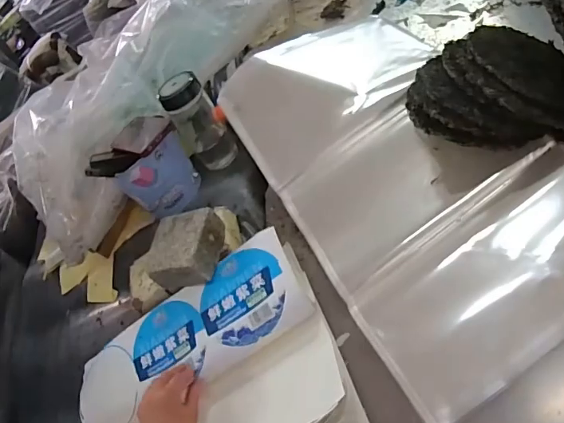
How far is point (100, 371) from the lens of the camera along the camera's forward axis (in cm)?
69.3

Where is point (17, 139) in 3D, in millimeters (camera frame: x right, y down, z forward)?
(-525, -137, 851)

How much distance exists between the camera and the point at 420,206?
64.1 cm

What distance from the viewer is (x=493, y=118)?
0.549m

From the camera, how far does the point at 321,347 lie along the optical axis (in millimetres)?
575

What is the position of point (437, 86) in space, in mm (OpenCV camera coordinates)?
(198, -164, 601)

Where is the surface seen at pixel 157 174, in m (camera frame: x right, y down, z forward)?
(-0.208, -0.060, 0.794)

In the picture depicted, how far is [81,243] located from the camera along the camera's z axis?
795 millimetres

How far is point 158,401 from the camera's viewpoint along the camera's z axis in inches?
21.96

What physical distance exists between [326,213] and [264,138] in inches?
7.01

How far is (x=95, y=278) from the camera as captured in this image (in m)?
0.892

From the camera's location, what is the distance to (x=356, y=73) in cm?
77.2

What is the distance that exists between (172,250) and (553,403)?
525 millimetres

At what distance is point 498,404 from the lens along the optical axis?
0.466m
